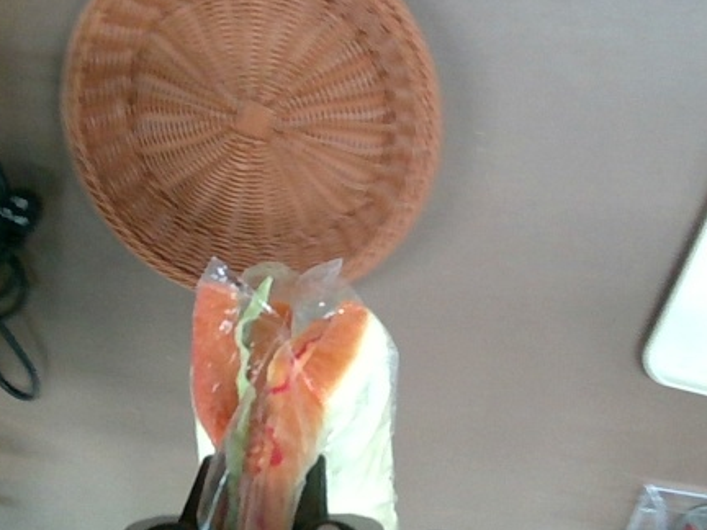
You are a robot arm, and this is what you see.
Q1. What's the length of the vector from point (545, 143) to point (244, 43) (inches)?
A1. 10.1 in

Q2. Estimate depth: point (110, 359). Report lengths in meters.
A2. 0.633 m

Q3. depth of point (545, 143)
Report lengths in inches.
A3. 20.7 in

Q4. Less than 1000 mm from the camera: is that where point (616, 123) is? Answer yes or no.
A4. yes

